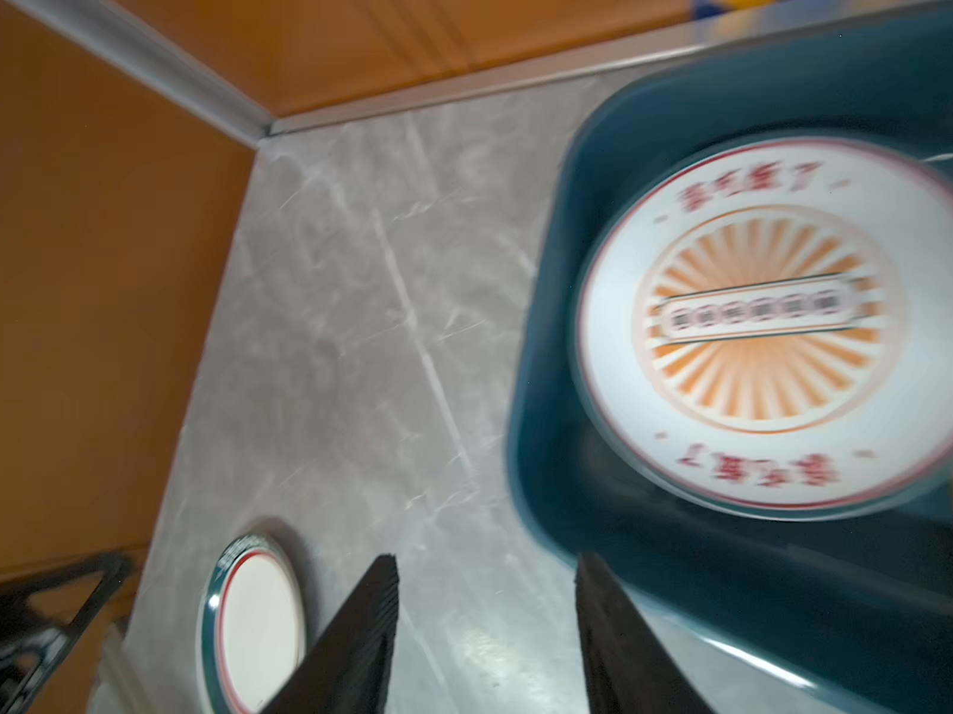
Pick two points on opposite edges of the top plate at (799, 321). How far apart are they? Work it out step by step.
Physical span ≈ 17.4 cm
Opposite edges: (798, 137), (798, 517)
Apparent span = 517 − 137 = 380 px
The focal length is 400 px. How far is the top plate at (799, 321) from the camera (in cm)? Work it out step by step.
Distance from the camera = focal length × physical span ÷ apparent span = 400 × 17.4 ÷ 380 = 18.3 cm
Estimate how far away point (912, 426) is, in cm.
16.6
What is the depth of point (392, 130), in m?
0.440
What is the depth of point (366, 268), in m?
0.423
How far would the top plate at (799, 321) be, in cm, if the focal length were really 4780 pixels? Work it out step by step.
Distance from the camera = focal length × physical span ÷ apparent span = 4780 × 17.4 ÷ 380 = 218.9 cm
